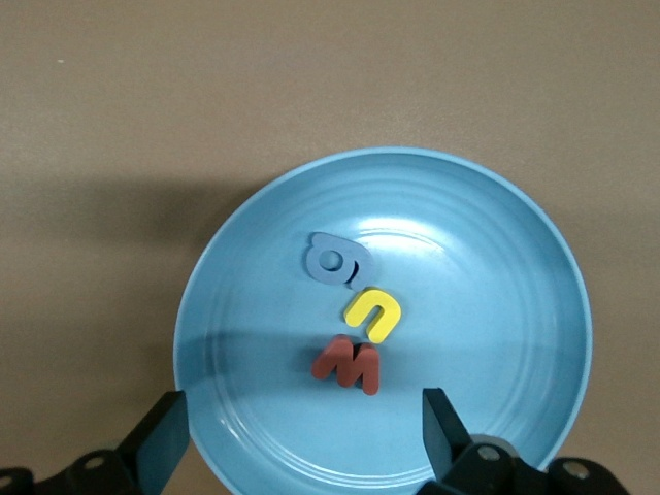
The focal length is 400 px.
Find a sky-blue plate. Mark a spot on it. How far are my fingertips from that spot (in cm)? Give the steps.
Where the fingertips would meet: pixel (305, 394), depth ≈ 16.4 cm
Sky-blue plate: pixel (517, 258), depth ≈ 19.3 cm
Ahead = object depth − fingertip depth = 19.3 − 16.4 = 2.9 cm
Right of the fingertips ≈ 10.1 cm
Down from the fingertips ≈ -5.5 cm
Total distance = √(ahead² + right² + down²) = √(2.9² + 10.1² + (-5.5)²) = 11.9 cm
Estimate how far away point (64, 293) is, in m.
0.197
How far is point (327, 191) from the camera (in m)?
0.179
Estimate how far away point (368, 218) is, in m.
0.192
